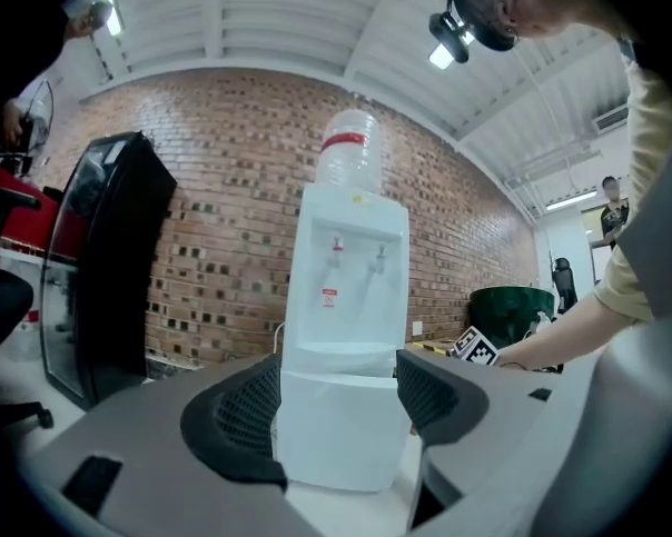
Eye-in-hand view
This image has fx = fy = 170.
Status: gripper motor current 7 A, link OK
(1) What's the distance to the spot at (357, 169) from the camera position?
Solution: 19.3 inches
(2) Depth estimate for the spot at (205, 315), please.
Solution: 26.5 inches
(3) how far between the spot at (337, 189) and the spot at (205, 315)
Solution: 31.7 inches
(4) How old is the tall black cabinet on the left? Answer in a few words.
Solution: Can't tell from the photo.
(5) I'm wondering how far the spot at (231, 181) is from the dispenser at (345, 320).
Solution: 36.6 inches
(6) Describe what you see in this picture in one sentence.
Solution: A white water dispenser with a clear bottle on top stands in front of a brick wall, framed by my gripper's dark jaws, with people and a tall black glass-fronted cabinet to the sides.
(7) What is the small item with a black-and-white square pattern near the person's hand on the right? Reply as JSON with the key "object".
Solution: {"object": "fiducial marker"}
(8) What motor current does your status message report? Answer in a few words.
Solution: 7 A
